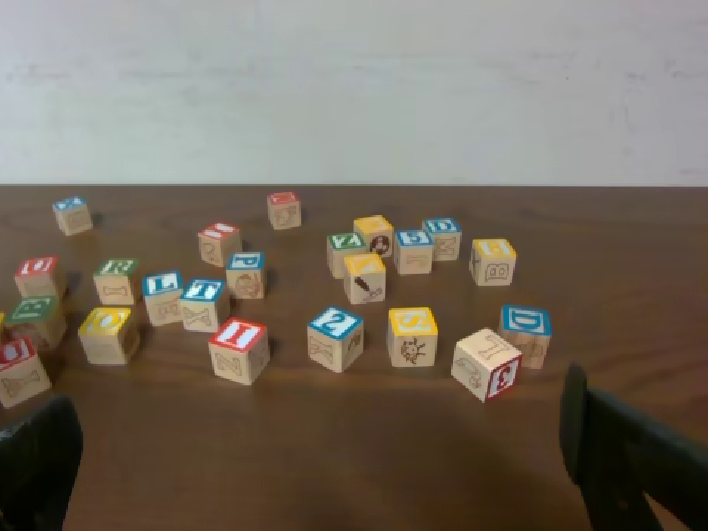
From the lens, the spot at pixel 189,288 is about 0.365 m away.
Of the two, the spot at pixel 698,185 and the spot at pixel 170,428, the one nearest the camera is the spot at pixel 170,428.
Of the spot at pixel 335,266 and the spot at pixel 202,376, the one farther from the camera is the spot at pixel 335,266.
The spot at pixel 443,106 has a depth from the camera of 0.567 m.
